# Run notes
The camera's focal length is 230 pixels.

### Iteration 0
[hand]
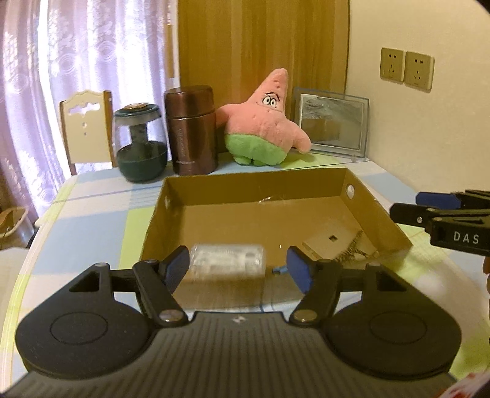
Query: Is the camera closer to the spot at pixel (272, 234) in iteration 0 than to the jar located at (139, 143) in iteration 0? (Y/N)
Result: Y

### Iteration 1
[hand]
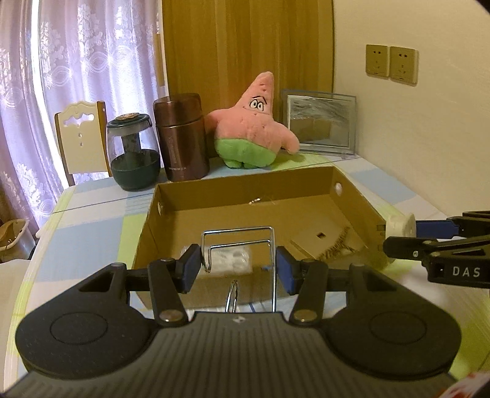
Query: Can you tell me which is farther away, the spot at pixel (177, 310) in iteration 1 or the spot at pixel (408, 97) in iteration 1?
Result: the spot at pixel (408, 97) in iteration 1

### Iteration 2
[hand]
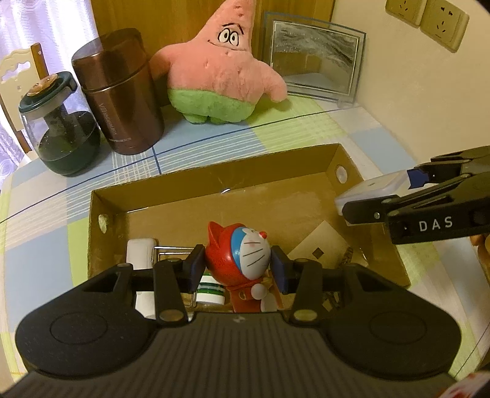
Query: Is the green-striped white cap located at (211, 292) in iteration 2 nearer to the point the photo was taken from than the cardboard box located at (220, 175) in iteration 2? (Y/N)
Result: Y
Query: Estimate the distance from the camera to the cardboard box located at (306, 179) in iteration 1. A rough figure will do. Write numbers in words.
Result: four hundred twenty-one millimetres
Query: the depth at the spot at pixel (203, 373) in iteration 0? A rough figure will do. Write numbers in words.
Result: thirty-nine millimetres
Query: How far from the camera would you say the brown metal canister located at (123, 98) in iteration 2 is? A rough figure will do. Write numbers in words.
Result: two hundred seventy-three millimetres
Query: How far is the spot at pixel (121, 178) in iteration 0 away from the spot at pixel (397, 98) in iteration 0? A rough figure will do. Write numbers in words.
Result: seven hundred fifteen millimetres
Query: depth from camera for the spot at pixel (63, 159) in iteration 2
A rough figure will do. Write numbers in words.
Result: two hundred eighty millimetres
